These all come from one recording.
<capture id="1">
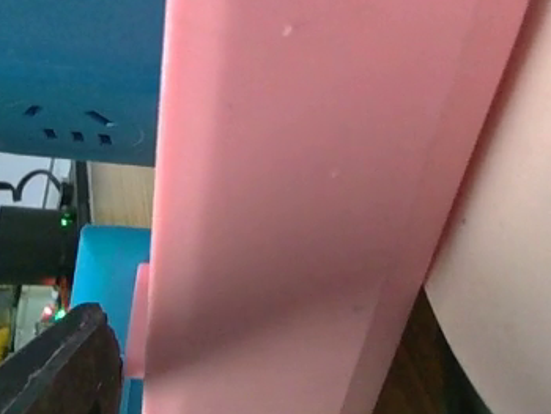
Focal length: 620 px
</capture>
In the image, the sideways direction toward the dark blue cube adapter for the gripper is left.
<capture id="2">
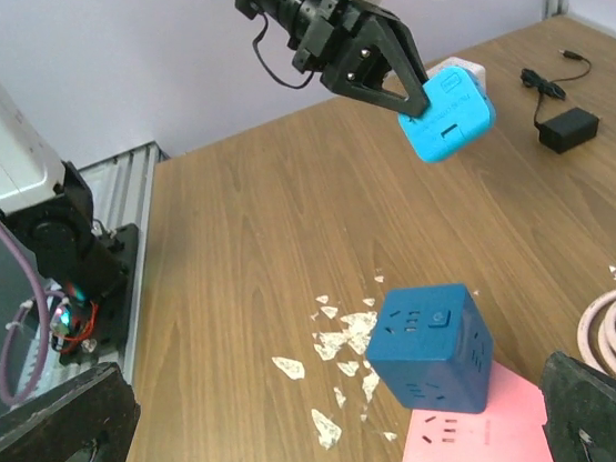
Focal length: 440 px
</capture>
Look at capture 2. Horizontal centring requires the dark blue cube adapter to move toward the left.
